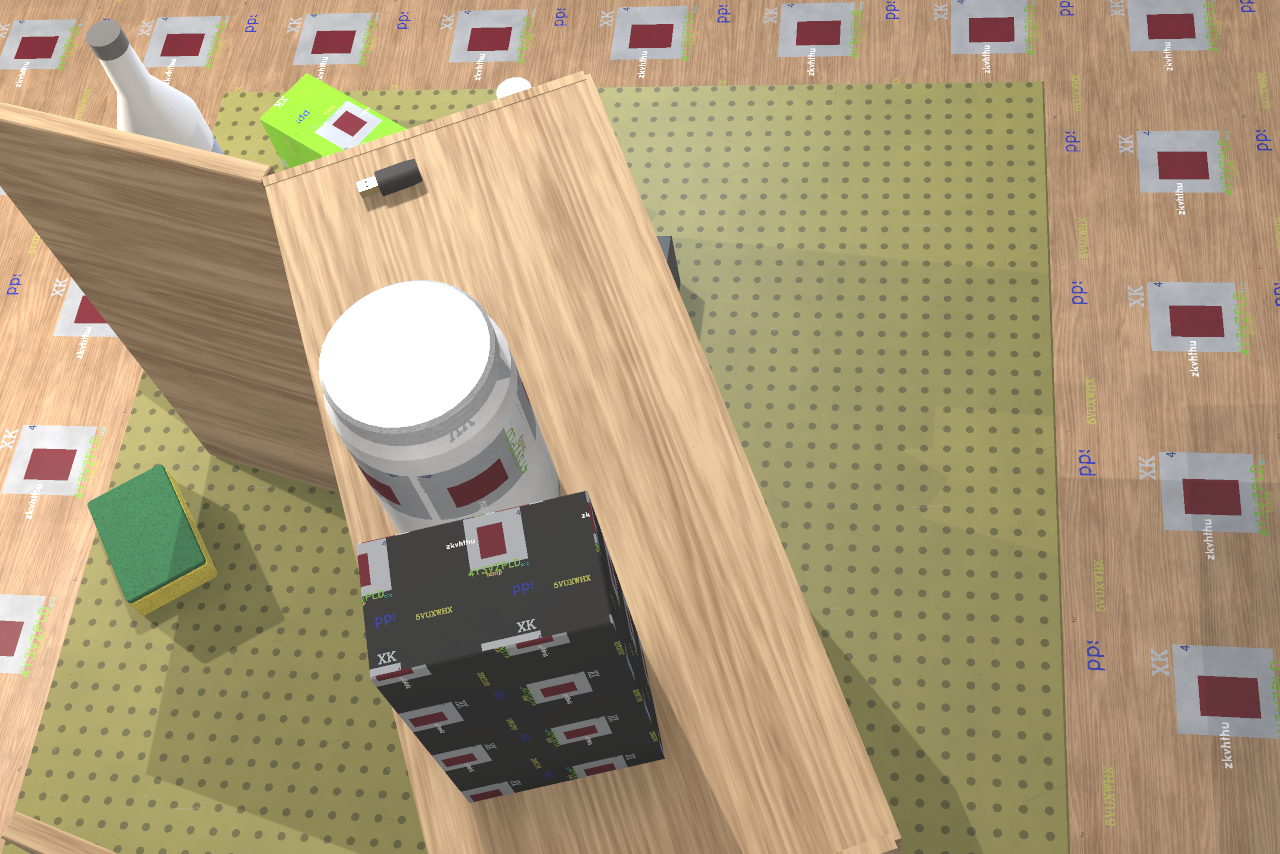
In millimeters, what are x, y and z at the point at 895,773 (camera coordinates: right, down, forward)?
(199, 270, 1214)

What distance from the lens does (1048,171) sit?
7.723 feet

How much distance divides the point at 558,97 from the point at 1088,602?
1.30 metres

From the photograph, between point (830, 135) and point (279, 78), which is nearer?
point (830, 135)

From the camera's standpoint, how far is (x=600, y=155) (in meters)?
0.93

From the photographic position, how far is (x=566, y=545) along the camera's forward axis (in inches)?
24.10

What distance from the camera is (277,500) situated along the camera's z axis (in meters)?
1.41

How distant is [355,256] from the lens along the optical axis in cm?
91.4

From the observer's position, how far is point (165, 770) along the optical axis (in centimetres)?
129.6

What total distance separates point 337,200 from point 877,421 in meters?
0.60

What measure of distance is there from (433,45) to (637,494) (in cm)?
199.1

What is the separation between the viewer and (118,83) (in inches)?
52.53

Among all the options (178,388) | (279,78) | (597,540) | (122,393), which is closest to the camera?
(597,540)

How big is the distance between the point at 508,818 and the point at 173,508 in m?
0.74

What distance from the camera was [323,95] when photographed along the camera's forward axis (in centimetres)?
154.4

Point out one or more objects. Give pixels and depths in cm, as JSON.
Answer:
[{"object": "box", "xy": [510, 647], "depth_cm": 59.5}, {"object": "plug", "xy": [391, 179], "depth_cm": 92.3}]

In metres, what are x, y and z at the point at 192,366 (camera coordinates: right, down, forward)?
(-0.362, -0.049, 1.262)

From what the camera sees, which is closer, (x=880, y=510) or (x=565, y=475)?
(x=565, y=475)
